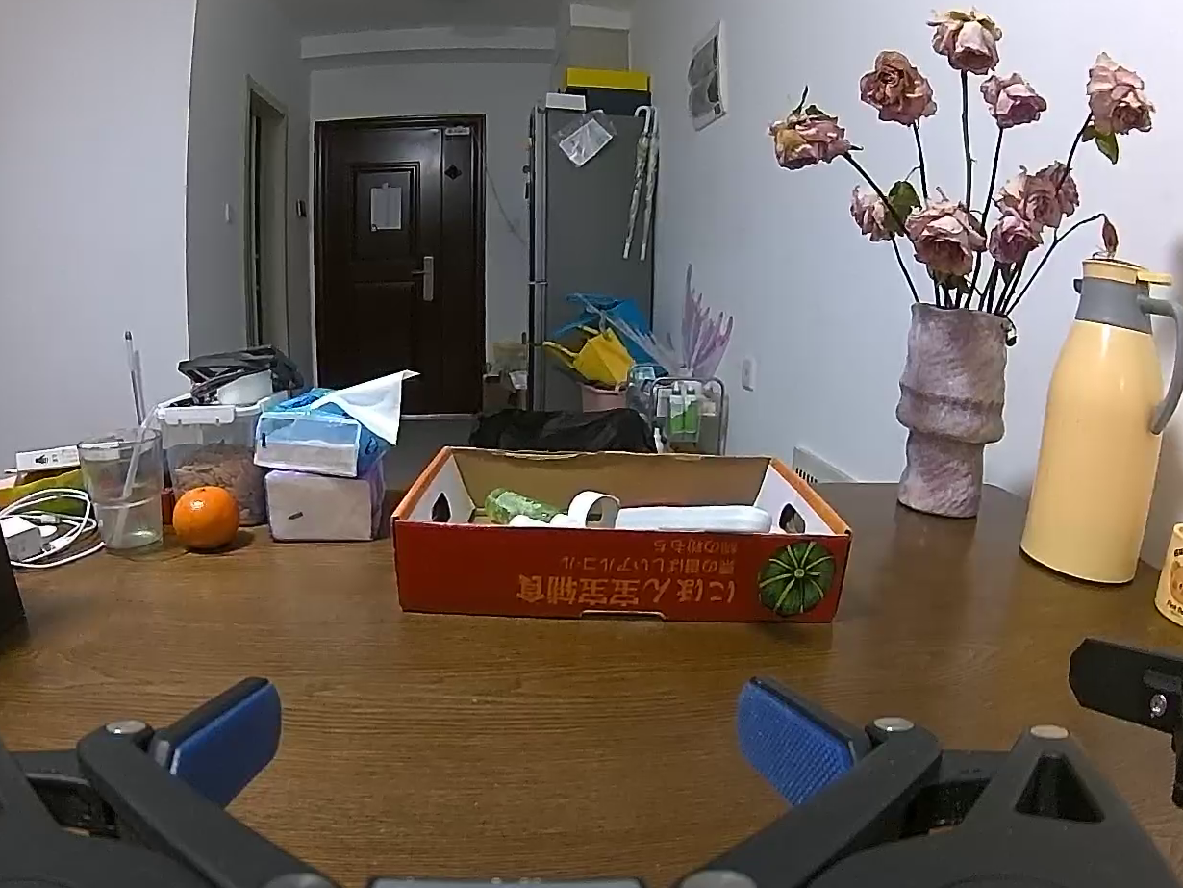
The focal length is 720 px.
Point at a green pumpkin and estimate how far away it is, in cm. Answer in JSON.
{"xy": [800, 574], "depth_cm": 48.2}
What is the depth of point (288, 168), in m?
3.969
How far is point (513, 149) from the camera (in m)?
4.477
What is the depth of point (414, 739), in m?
0.372
